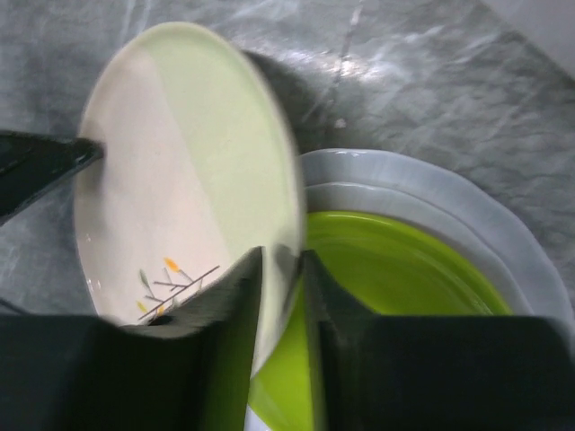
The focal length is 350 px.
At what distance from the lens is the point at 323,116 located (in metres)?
0.206

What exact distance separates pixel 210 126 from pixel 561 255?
0.196m

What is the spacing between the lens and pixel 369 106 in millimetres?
196

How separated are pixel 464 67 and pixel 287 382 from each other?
0.195 metres

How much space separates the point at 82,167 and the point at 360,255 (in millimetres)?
195

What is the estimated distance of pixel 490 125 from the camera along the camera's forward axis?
7.09 inches

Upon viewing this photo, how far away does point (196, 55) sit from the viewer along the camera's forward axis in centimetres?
18.1

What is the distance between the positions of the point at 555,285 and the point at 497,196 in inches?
2.16

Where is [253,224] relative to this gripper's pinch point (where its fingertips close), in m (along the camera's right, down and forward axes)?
(-0.014, -0.013, 0.024)

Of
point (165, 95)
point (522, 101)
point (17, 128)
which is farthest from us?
point (17, 128)

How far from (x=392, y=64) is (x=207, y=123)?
0.339 feet

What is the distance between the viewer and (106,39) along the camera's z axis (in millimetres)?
240

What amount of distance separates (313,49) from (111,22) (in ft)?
0.471

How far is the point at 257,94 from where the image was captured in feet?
0.539

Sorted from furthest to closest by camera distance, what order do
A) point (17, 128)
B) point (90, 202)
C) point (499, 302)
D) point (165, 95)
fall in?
point (17, 128), point (90, 202), point (165, 95), point (499, 302)

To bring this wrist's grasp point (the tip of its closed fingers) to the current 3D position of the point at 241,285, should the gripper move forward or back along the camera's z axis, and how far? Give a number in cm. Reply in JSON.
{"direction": "back", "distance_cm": 4.5}

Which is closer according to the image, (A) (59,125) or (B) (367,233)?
(B) (367,233)

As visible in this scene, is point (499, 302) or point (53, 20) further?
point (53, 20)

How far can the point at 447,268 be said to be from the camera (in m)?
0.148

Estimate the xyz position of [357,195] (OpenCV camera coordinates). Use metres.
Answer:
(0.029, -0.008, 0.161)

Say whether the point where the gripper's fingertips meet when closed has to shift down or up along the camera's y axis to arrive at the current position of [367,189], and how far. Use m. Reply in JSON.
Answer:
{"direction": "up", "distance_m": 0.030}

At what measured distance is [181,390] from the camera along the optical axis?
0.057m

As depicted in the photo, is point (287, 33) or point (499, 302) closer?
point (499, 302)

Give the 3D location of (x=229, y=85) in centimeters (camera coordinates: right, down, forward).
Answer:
(-3.2, -6.3, 17.3)

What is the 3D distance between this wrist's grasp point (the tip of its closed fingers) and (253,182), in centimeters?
4.3

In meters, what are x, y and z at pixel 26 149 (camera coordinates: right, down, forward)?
(-0.167, -0.040, 0.218)

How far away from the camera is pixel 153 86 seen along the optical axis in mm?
205
